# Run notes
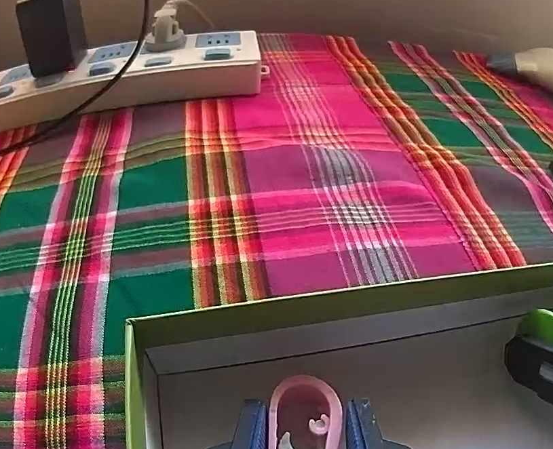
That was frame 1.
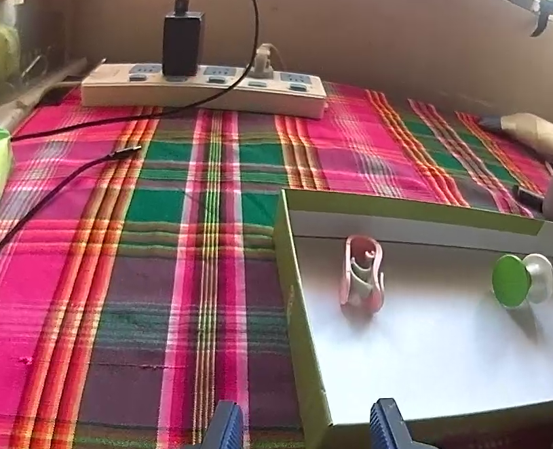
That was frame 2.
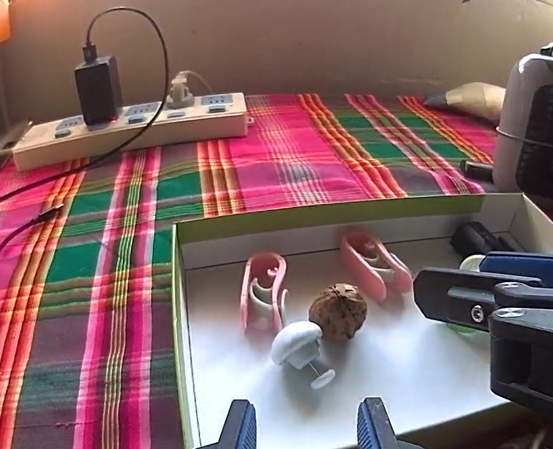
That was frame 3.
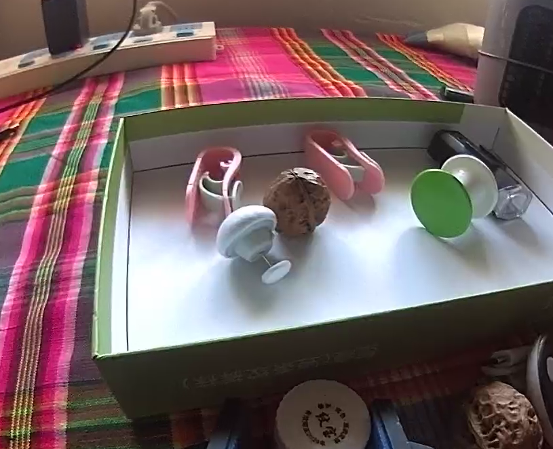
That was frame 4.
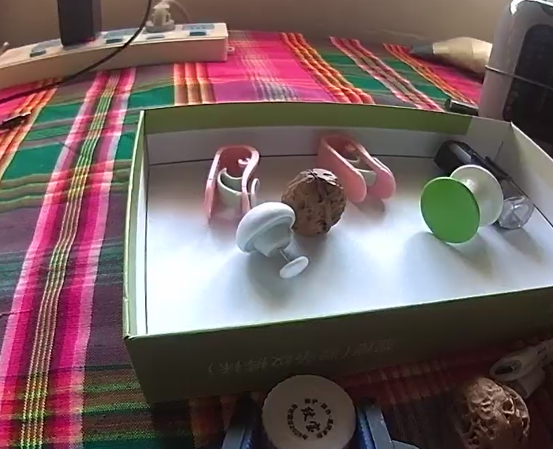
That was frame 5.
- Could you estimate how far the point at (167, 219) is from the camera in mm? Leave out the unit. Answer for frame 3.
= 295
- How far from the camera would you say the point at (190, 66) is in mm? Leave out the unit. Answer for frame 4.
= 364
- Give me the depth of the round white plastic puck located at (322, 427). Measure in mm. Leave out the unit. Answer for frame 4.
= 104
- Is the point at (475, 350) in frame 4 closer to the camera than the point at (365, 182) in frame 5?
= yes
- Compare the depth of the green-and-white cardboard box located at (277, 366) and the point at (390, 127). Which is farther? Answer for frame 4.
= point at (390, 127)
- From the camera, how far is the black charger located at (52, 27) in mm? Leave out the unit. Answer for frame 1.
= 242
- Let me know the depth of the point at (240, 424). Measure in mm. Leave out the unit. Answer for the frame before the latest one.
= 103
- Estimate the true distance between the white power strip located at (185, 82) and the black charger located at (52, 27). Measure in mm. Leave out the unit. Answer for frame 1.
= 110
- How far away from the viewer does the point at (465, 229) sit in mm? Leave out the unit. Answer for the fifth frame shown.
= 184
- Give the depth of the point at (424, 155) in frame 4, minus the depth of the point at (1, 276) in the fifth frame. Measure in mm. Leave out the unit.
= 89
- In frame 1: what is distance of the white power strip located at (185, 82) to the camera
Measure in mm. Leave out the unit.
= 270
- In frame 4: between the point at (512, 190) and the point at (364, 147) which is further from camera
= point at (364, 147)
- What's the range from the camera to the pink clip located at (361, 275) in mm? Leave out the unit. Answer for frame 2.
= 226
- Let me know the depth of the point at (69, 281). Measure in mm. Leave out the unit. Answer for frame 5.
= 160
